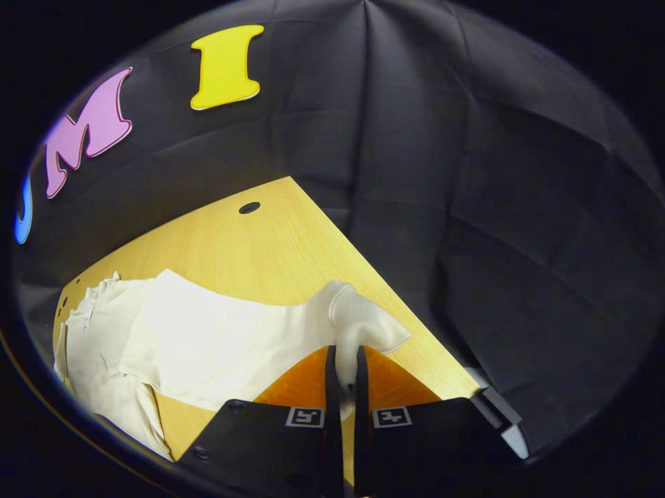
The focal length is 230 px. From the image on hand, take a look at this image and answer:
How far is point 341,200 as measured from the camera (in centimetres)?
69.4

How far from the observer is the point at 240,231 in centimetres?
43.6

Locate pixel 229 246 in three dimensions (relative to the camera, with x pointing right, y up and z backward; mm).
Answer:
(-199, 6, -400)

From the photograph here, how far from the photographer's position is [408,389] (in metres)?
0.07

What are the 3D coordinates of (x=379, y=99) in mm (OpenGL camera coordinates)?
(113, 428, -430)

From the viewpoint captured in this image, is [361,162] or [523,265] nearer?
[523,265]

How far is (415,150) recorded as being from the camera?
46.6 cm

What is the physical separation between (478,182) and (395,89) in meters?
0.32

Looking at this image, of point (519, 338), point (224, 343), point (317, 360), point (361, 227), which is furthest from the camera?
point (361, 227)

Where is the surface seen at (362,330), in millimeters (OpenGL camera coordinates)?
(21, -64, -145)

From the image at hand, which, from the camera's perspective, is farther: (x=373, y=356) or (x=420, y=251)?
(x=420, y=251)

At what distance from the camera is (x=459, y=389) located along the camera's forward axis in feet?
0.51

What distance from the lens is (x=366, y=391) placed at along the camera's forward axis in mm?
77

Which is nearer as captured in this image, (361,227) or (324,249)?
(324,249)

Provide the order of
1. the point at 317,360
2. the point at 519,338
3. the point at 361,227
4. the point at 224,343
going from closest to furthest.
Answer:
1. the point at 317,360
2. the point at 224,343
3. the point at 519,338
4. the point at 361,227

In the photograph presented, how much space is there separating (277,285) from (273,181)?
45.1 cm

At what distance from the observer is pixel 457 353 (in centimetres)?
59.5

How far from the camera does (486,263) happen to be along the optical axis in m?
0.44

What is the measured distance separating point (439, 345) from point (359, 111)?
0.63m

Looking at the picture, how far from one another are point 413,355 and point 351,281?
135 mm

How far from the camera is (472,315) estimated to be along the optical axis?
51.6 cm

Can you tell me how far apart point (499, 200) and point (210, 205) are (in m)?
0.75

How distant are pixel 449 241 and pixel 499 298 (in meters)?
0.22
